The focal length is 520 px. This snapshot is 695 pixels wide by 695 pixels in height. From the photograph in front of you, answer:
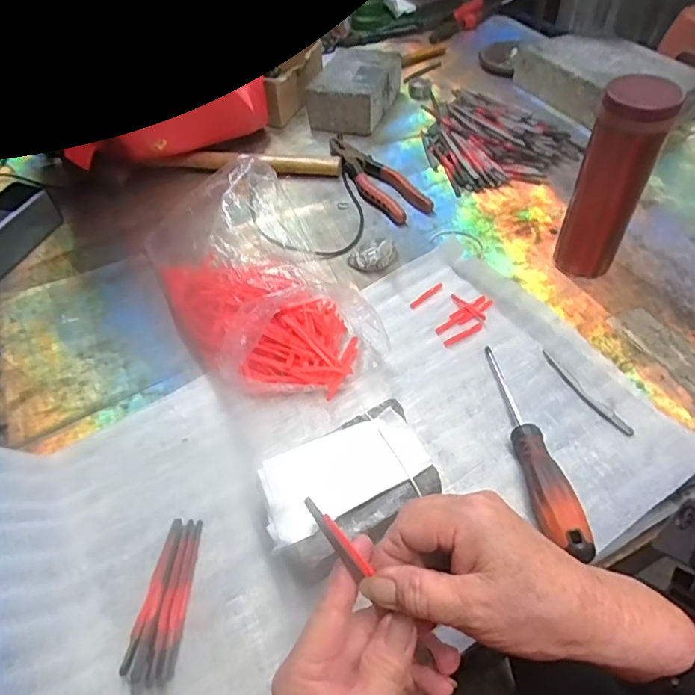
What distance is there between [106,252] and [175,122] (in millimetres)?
182

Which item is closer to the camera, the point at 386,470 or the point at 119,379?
the point at 386,470

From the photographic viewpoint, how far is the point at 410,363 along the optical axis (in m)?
0.495

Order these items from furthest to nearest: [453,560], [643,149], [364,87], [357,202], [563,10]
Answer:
1. [563,10]
2. [364,87]
3. [357,202]
4. [643,149]
5. [453,560]

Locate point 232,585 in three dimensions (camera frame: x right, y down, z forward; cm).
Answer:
(-8.3, 17.1, 37.7)

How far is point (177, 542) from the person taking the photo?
38.9 centimetres

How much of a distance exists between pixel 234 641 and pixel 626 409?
1.182 ft

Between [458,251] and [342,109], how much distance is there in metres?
0.328

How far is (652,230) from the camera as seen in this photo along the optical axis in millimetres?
596

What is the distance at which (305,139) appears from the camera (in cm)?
77.3

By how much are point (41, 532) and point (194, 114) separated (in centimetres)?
50.8

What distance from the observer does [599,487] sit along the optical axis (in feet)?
1.321

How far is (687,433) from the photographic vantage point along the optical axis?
1.399 ft

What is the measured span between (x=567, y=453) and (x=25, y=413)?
0.483 meters

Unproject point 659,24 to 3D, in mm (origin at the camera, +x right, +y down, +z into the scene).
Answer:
(892, -924, 1499)

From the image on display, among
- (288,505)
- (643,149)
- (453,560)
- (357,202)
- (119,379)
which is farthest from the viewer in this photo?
(357,202)

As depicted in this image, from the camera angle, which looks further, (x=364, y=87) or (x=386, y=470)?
(x=364, y=87)

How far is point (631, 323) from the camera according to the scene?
0.514 m

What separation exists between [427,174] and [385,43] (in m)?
0.453

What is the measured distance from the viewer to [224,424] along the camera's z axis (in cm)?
46.3

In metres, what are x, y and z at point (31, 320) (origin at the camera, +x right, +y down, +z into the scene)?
(-0.336, -0.029, 0.557)

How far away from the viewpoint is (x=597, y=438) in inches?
17.00

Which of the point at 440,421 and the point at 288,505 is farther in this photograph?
the point at 440,421
